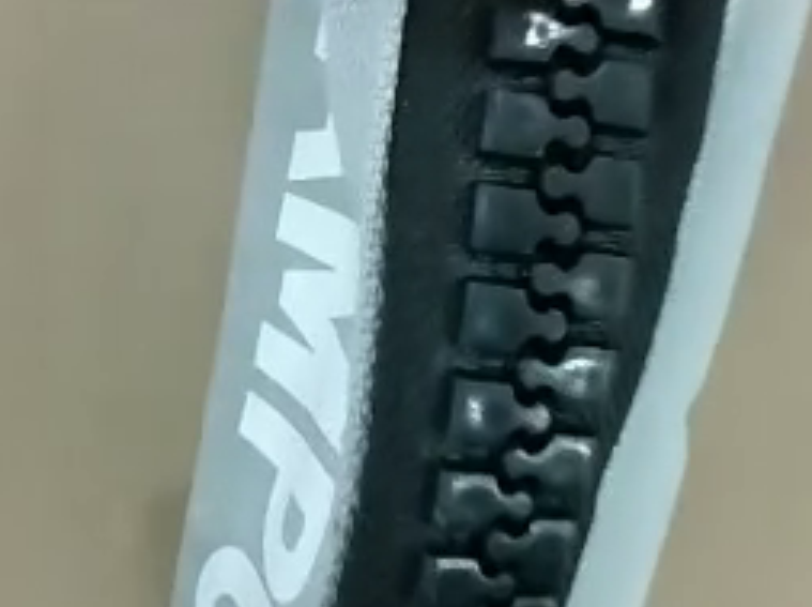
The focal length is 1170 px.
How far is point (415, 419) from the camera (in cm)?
9.9
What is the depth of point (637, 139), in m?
0.094
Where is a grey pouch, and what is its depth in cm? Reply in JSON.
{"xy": [531, 52], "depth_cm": 9.3}
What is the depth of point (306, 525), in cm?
15.9
